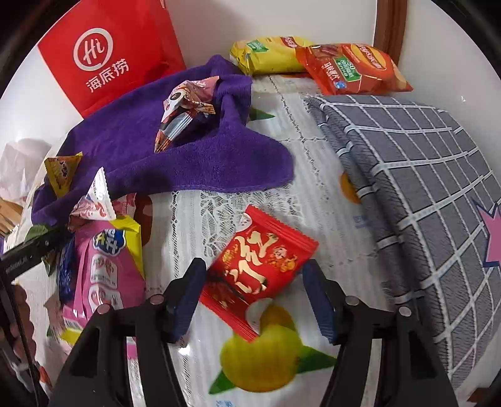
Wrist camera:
### The small red packet seen at <263, 257> — how wide is it in reality, in millimetres? Leave out the unit.
42

### Calculate the distance from the small red packet seen at <263, 257> to the grey checked cloth seen at <381, 137>. Report lengths in millimetres. Leave out the unit.
139

